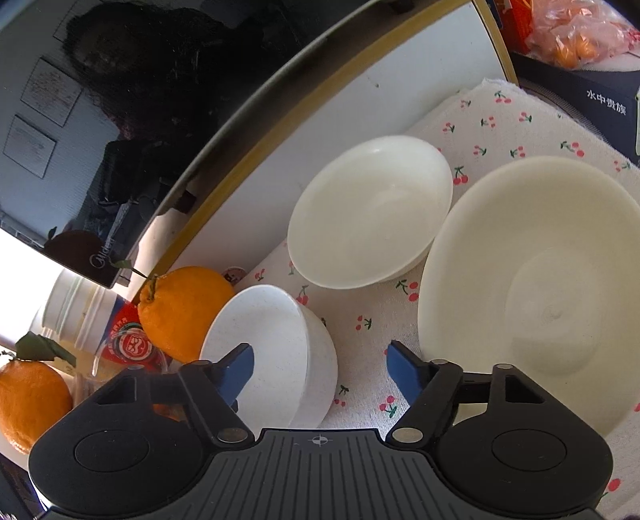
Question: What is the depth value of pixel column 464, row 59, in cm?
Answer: About 21.0cm

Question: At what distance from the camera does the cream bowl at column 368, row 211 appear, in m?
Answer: About 0.218m

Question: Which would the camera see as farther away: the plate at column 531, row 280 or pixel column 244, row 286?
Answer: Pixel column 244, row 286

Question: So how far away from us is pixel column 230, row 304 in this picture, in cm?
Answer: About 20.7cm

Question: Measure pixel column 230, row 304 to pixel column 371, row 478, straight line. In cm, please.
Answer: About 17.9cm

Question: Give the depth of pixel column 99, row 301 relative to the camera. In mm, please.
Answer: About 251mm

